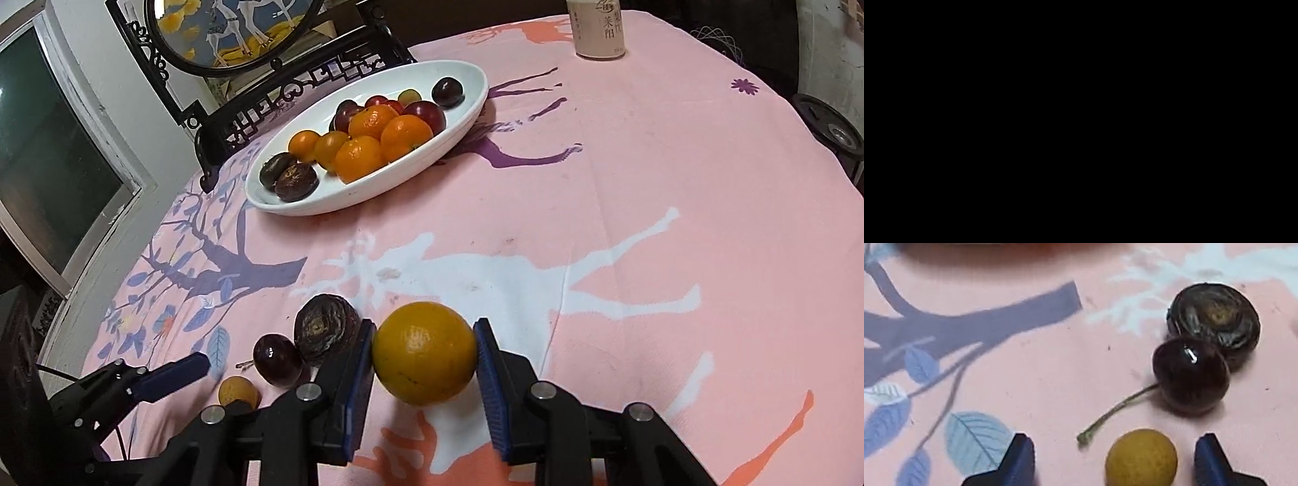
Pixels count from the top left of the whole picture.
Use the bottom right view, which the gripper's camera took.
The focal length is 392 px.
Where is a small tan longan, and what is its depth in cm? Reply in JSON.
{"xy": [1142, 467], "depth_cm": 11.9}
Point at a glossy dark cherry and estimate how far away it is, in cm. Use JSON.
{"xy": [1190, 377], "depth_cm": 13.7}
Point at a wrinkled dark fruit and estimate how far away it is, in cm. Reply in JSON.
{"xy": [1214, 318], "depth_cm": 16.0}
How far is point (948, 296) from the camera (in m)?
0.20
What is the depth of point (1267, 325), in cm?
18.1
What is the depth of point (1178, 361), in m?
0.14
